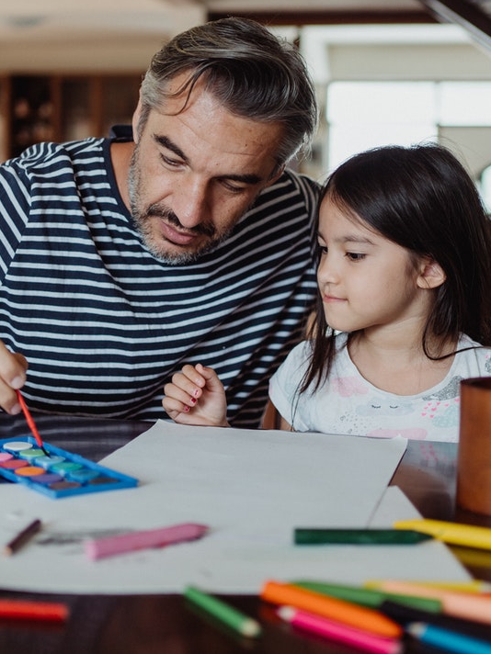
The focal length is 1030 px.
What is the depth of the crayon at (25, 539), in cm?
74.6
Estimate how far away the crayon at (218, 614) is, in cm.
60.7
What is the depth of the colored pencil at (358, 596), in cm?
62.3
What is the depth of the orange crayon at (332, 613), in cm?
60.8
